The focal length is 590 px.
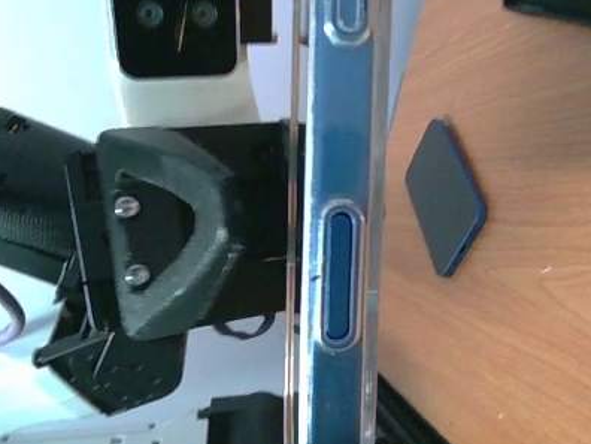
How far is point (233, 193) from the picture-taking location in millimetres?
132

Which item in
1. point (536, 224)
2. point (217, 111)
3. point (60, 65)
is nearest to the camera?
point (217, 111)

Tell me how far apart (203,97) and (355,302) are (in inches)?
5.93

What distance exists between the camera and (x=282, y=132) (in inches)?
8.17

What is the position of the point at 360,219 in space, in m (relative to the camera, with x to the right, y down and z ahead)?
(0.008, 0.000, 0.074)

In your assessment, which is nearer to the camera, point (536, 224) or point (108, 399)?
point (108, 399)

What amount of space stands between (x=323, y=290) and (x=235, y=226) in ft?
0.199

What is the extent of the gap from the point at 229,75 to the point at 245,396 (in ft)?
0.965

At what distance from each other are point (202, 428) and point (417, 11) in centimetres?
53.9

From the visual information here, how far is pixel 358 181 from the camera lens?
0.074 meters

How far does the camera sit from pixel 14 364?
1.065 ft

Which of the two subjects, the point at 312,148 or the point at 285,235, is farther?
the point at 285,235

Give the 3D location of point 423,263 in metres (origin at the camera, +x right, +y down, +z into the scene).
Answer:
(0.111, 0.036, 0.501)

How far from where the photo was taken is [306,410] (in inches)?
2.98

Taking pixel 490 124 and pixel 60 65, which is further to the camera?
pixel 60 65

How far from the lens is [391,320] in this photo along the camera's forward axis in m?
0.539

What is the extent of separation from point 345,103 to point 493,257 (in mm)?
347

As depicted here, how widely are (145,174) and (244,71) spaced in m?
0.065

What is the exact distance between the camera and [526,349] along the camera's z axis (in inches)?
13.17

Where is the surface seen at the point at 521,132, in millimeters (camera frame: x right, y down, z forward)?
(155, -61, 398)

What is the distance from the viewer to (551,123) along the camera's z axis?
1.197 ft

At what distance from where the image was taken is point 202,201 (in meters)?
0.141

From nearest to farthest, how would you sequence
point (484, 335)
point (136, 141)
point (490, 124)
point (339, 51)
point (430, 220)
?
point (339, 51), point (136, 141), point (484, 335), point (490, 124), point (430, 220)
